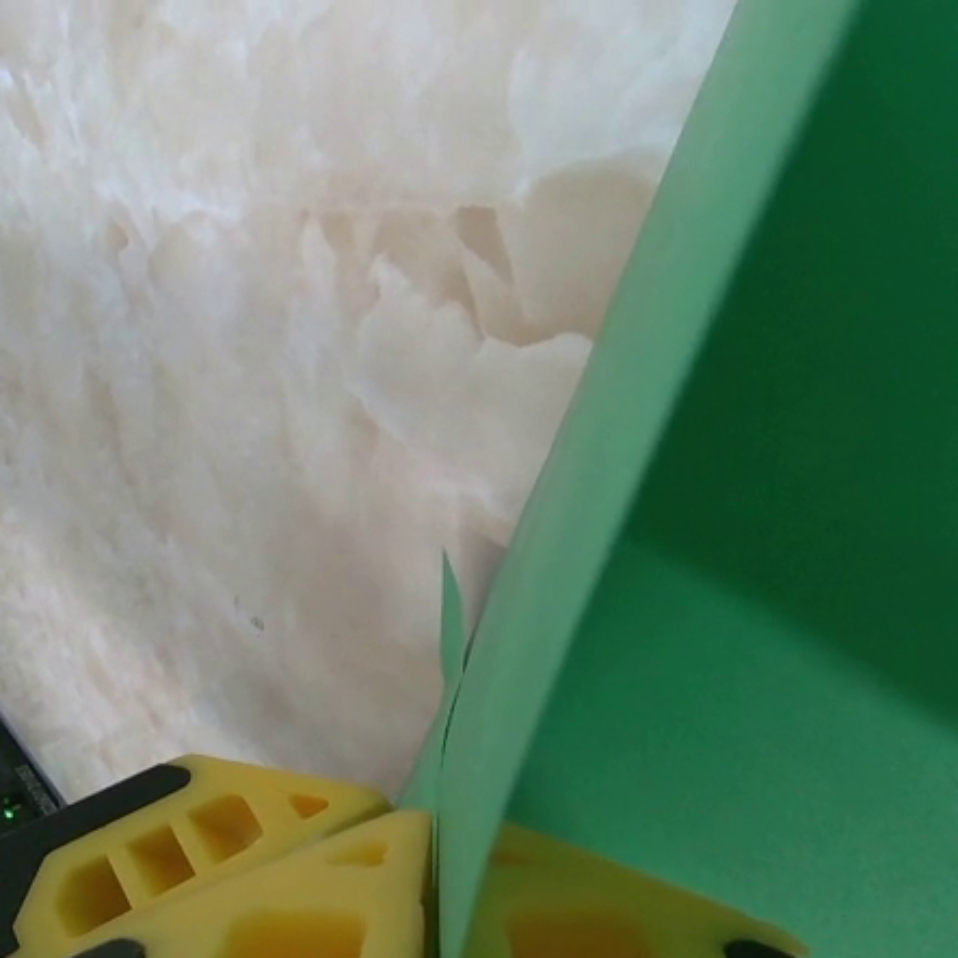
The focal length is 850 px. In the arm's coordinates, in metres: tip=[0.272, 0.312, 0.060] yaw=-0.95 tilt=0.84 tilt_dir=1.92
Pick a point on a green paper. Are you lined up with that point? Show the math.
Green paper: pixel (794, 664)
Where the gripper would land if lowered vertically: (637, 734)
Error right in the picture ≈ 0.019 m
Error up in the picture ≈ 0.015 m
Picture right, in the arm's axes = (cos(yaw), sin(yaw)) = (cos(-0.95), sin(-0.95)) = (0.582, -0.813)
Picture up, in the arm's axes = (-sin(yaw), cos(yaw)) = (0.813, 0.582)
Move = error right · picture right + error up · picture up = 0.019 · (0.582, -0.813) + 0.015 · (0.813, 0.582) = (0.023, -0.007) m
New position = tip + move = (0.272, 0.312) + (0.023, -0.007) = (0.295, 0.305) m
Length of the move = √(0.023² + (-0.007)²) = 0.024 m
Lined up (within 0.02 m)? 0.024 ≥ 0.02, so no
